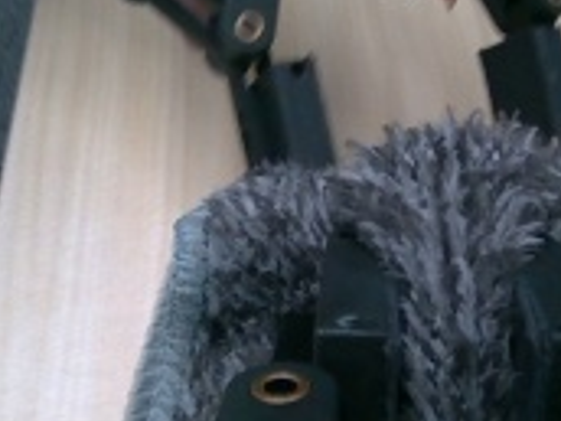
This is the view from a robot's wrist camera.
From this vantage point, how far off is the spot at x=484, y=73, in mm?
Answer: About 171mm.
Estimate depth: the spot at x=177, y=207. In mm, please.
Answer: Maybe 249mm.
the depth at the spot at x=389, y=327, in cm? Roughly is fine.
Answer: About 7cm.
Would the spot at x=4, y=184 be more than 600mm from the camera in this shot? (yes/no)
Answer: no
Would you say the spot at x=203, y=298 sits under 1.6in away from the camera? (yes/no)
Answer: no
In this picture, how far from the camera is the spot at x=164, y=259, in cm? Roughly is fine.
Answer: Roughly 24cm from the viewpoint.
